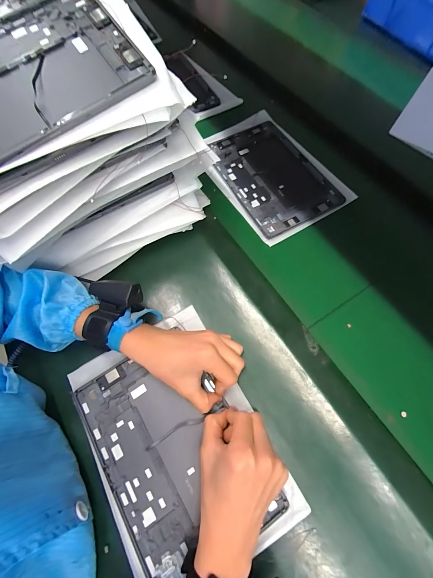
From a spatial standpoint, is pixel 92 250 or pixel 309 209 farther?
pixel 309 209

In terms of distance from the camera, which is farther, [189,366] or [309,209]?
[309,209]

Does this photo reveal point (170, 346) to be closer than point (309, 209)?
Yes

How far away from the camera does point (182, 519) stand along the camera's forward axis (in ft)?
0.974

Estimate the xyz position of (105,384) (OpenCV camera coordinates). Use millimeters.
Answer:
(-153, 131, 354)

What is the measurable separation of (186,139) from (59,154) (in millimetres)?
152

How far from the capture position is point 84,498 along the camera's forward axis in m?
0.287

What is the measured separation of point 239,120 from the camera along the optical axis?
0.559 metres

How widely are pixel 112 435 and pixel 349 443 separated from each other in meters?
0.295

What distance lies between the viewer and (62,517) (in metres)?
0.244

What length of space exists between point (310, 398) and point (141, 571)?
0.268 metres

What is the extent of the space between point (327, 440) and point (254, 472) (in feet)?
0.406

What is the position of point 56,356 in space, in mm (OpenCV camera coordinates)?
(-245, 103, 393)

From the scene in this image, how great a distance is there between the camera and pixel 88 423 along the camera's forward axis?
339 mm

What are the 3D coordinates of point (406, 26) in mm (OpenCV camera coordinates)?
(501, -693, 676)

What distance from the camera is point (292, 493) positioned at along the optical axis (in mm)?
303

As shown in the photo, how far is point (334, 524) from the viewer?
0.958 ft

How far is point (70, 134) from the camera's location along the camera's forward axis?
263mm

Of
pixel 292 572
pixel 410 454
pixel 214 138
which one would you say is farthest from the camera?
pixel 214 138

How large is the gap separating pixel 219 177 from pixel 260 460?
1.491ft

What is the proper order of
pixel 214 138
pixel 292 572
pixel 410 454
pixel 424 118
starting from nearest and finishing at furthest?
1. pixel 292 572
2. pixel 410 454
3. pixel 424 118
4. pixel 214 138

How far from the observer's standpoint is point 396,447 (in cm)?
32.2

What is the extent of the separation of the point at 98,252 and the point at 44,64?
0.729ft
